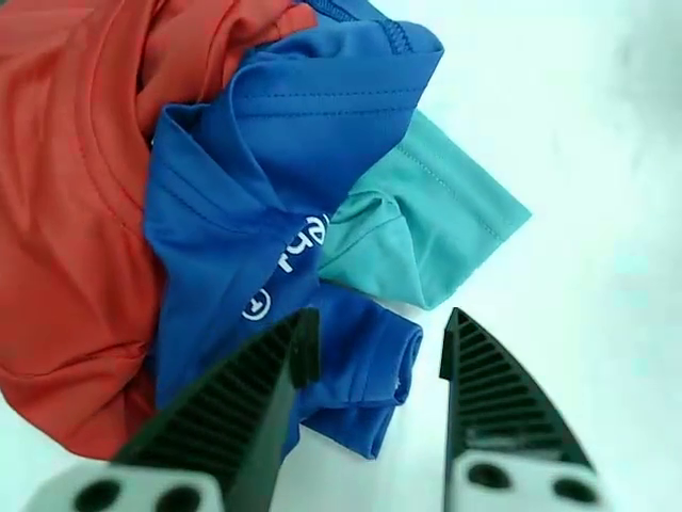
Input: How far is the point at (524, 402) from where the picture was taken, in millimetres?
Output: 92 mm
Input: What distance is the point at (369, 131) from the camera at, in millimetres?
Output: 177 mm
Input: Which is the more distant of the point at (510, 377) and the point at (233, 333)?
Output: the point at (233, 333)
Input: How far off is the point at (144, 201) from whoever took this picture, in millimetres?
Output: 172 mm
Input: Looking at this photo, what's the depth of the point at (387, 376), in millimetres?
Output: 193 mm
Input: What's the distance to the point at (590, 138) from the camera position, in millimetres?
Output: 197 mm
